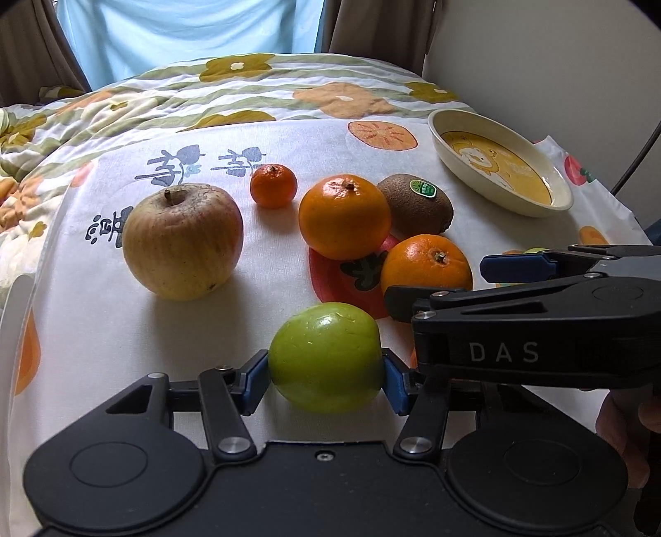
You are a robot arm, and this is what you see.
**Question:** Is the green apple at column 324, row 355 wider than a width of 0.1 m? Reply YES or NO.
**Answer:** NO

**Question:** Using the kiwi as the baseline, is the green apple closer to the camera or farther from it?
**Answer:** Closer

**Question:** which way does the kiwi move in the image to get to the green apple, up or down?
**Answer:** Down

